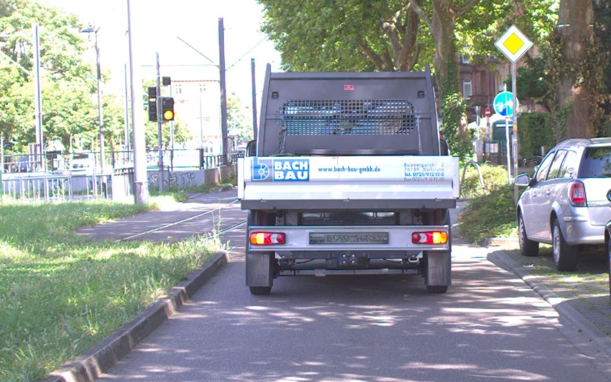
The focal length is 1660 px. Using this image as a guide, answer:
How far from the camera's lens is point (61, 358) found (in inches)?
448

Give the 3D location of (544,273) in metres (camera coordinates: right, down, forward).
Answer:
(2.74, 0.95, 19.00)

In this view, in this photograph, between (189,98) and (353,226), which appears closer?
(353,226)

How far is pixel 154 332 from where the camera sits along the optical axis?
1290cm

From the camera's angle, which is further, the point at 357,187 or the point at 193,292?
the point at 193,292

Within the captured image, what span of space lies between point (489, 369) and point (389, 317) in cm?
336

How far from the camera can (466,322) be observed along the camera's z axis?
14418 mm

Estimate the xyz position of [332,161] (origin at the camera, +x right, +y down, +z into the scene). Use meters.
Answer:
(0.25, -0.27, 15.04)

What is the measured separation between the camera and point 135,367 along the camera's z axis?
11878 millimetres

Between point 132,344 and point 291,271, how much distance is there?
3889 millimetres

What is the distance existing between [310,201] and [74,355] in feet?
13.3

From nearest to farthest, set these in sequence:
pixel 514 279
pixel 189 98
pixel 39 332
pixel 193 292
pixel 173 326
pixel 39 332 < pixel 173 326 < pixel 193 292 < pixel 514 279 < pixel 189 98

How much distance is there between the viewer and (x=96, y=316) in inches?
574

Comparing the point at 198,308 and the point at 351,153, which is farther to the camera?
the point at 351,153

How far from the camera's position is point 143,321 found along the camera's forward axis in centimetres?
1370

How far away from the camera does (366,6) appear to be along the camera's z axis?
174 feet

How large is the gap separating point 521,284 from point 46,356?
8.02 metres

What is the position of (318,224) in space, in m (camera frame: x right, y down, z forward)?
(0.14, 0.35, 17.64)

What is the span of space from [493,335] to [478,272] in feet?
20.4

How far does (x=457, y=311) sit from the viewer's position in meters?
15.4

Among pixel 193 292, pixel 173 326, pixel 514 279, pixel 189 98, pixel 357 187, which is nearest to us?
pixel 173 326

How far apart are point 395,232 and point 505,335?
3089 mm

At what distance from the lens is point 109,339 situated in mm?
12714
